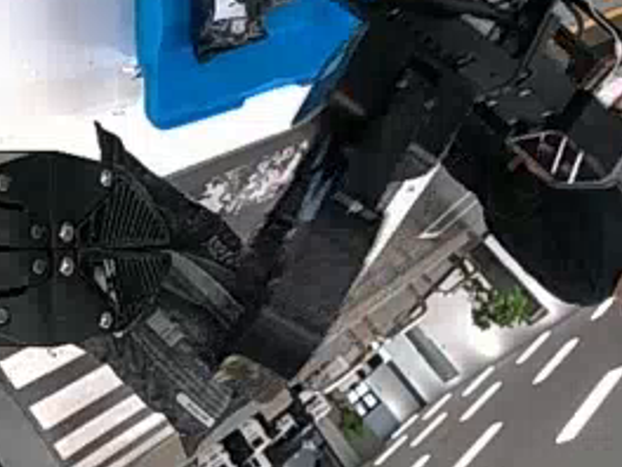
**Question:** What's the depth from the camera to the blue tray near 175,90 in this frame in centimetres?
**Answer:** approximately 53 cm

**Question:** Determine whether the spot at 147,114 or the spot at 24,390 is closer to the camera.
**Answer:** the spot at 147,114

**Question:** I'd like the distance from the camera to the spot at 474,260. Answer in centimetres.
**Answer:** approximately 830 cm

